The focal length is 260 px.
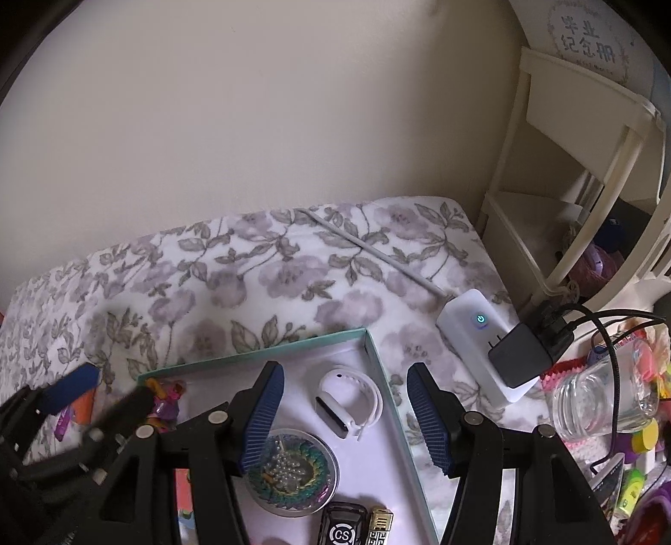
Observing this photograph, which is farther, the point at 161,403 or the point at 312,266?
the point at 312,266

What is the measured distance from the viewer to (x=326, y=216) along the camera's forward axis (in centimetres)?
35.9

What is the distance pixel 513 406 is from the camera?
0.605 ft

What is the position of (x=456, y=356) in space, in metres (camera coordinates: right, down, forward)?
(0.116, 0.079, 0.225)

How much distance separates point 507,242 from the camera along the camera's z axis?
1.131 feet

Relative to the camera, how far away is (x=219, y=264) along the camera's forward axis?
31.4cm

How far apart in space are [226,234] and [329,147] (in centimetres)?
18.7

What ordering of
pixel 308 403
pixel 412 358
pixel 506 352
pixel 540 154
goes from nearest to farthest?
pixel 506 352 < pixel 308 403 < pixel 412 358 < pixel 540 154

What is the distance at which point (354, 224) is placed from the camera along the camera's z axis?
0.348 meters

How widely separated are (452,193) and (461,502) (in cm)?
44.6

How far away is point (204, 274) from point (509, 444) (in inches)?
13.23

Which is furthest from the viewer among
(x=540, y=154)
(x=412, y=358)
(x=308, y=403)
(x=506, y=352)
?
(x=540, y=154)

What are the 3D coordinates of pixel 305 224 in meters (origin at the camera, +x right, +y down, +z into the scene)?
(-0.040, -0.064, 0.352)

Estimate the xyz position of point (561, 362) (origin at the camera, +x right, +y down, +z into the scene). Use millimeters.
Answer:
(261, 96, 207)

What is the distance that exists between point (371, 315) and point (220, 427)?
0.678ft

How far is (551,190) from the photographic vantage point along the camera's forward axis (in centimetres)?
38.7

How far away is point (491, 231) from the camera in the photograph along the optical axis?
39.7 centimetres

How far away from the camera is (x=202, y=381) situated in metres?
0.215

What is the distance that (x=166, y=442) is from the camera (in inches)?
2.25

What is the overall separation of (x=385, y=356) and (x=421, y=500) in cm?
13.4

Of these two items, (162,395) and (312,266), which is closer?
(162,395)

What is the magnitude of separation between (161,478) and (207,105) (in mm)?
375

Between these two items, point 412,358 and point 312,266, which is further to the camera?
point 312,266
